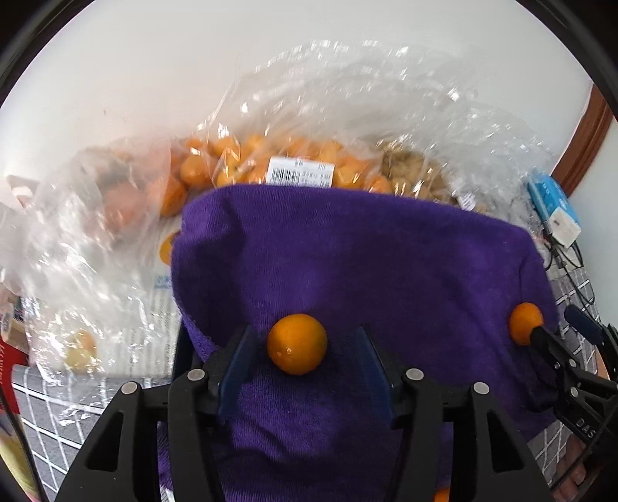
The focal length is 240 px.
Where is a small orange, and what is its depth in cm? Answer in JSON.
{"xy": [296, 344], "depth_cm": 11.9}
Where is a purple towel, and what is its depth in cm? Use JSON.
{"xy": [367, 270], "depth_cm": 17.6}
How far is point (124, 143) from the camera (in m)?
0.162
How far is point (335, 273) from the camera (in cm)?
17.3
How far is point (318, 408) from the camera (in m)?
0.125
